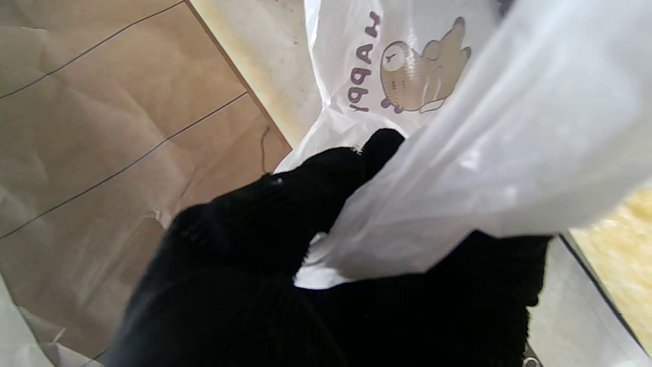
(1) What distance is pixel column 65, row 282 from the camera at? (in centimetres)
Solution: That's 41.7 cm.
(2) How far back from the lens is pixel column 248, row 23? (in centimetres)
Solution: It's about 50.6 cm away.
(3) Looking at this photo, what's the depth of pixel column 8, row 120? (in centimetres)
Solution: 45.5 cm, roughly.
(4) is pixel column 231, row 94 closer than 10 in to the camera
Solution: nope
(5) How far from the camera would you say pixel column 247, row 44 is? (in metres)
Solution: 0.499 m or so.
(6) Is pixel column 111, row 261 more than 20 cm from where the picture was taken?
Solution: yep
